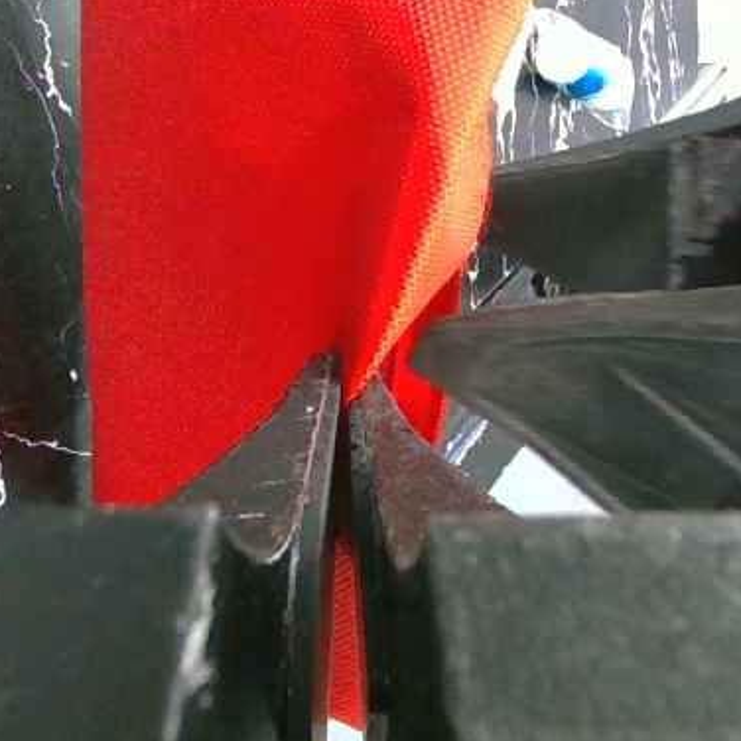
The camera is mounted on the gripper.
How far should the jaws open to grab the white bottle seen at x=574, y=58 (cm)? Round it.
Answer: Looks like 4 centimeters.
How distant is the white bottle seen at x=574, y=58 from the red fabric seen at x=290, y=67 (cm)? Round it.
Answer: Just about 35 centimeters.
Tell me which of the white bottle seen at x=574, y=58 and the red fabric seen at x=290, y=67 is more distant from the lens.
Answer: The white bottle, by depth.
